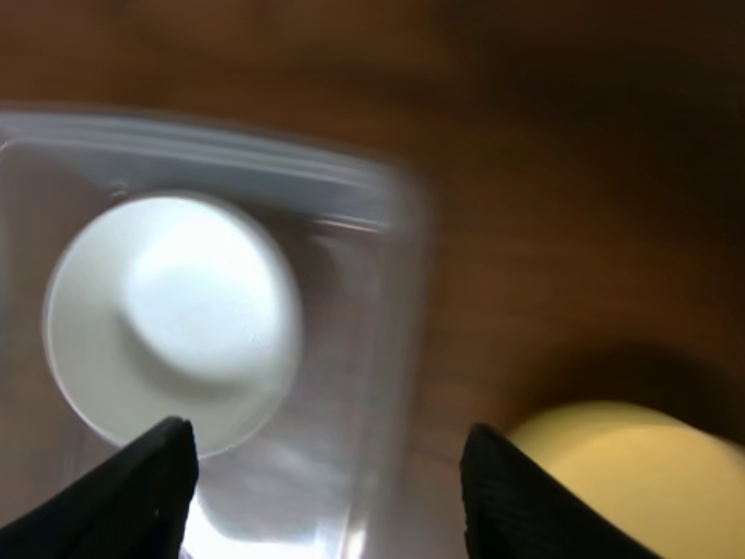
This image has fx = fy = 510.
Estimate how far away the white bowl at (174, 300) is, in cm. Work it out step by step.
Physical size: about 11.8 cm
Opposite edges: (44, 325), (300, 325)
Size in pixels = 300 - 44 = 256 px
Depth = focal length * physical size / size in pixels = 510 * 11.8 / 256 = 23.5 cm
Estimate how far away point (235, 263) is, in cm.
23.3
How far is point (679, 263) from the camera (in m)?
0.255
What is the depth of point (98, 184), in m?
0.303
